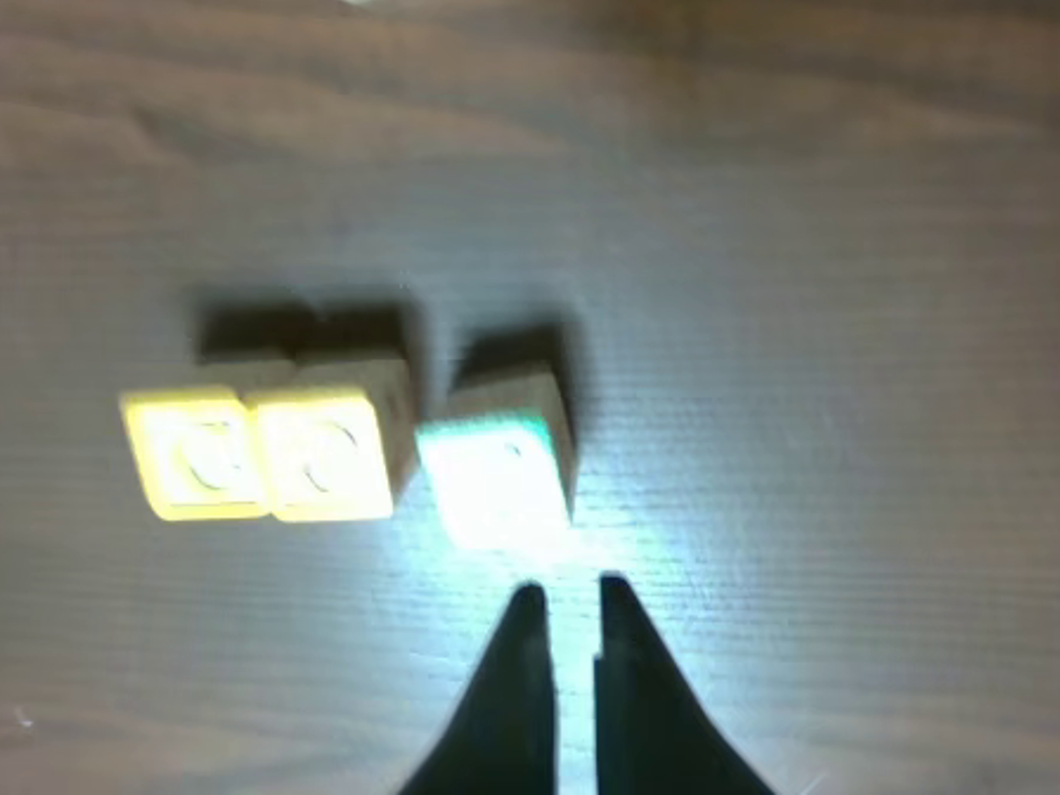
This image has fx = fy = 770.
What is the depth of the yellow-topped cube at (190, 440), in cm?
18.5
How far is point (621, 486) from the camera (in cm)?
20.3
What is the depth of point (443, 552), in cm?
21.5
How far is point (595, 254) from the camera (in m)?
0.185
